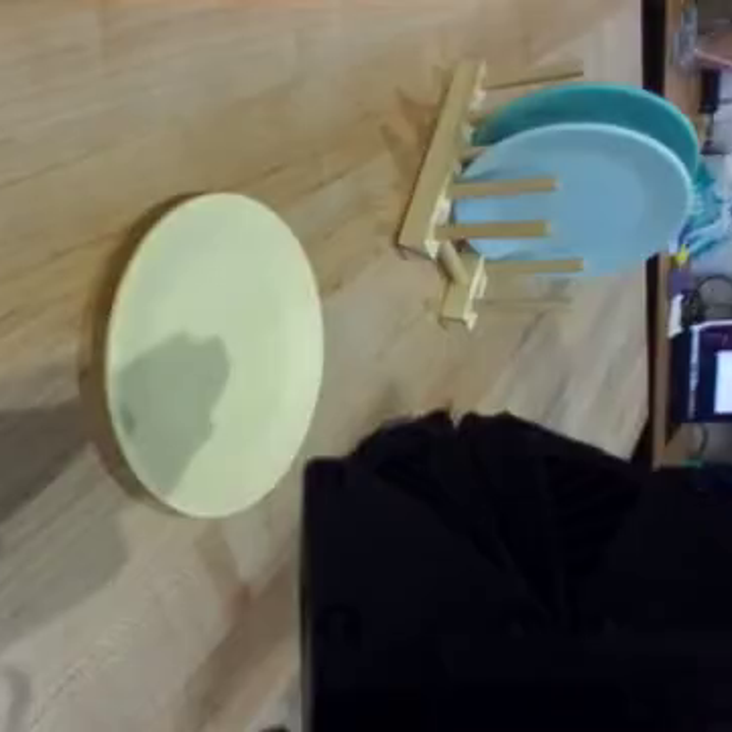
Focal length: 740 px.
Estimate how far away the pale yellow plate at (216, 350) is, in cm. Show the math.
True size: about 11.2 cm
Edges: (213, 194), (213, 517)
Size in the image = 517 - 194 = 323 px
Depth = focal length * true size / size in the image = 740 * 11.2 / 323 = 25.7 cm
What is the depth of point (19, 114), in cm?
19.8
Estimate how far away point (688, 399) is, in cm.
220.5
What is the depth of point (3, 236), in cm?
19.7
